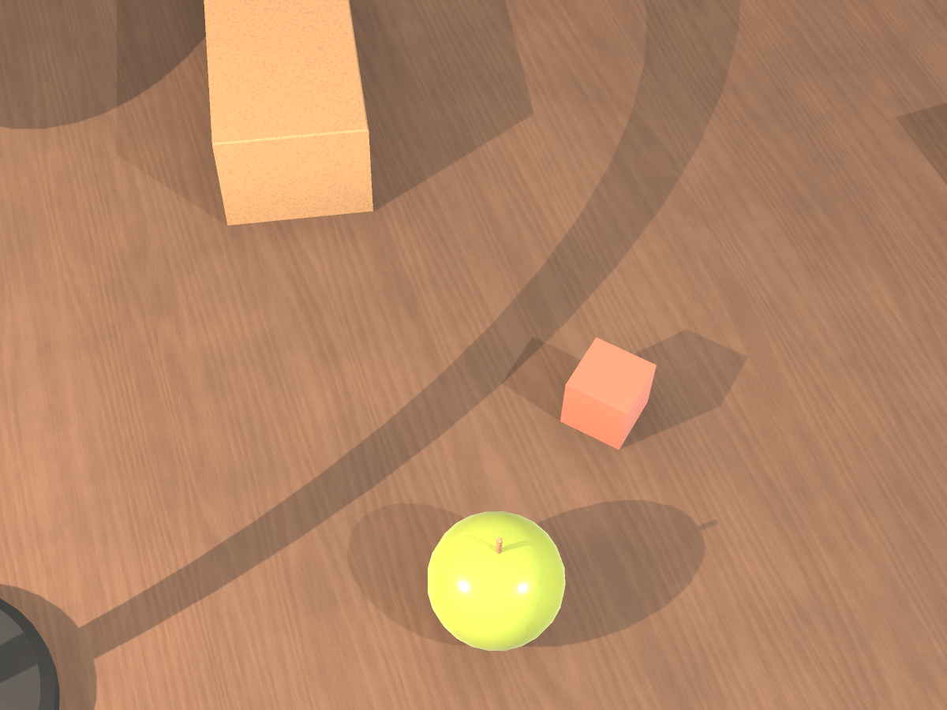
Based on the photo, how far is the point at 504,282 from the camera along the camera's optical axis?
71.3 centimetres

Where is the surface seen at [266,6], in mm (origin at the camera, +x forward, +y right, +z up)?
(739, -115, 193)

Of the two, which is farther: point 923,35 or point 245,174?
point 923,35

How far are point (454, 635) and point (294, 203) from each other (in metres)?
0.27

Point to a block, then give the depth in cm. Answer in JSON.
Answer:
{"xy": [607, 393], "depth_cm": 63.4}

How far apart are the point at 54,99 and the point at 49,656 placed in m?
0.36

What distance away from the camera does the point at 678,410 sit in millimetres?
668

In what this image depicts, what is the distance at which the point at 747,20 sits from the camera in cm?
83.9

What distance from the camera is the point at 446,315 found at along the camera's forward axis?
27.51 inches

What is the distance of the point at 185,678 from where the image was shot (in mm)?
582

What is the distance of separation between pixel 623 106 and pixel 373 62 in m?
0.15

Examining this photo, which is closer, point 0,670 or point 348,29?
point 0,670

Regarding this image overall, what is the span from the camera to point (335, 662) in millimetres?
588

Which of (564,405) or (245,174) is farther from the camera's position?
(245,174)

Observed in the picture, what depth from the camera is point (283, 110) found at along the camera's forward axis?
69.3 centimetres

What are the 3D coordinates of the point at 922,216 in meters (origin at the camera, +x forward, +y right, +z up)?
(0.747, 0.251, 0.078)

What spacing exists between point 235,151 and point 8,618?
25.6 cm

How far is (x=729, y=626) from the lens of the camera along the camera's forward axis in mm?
602
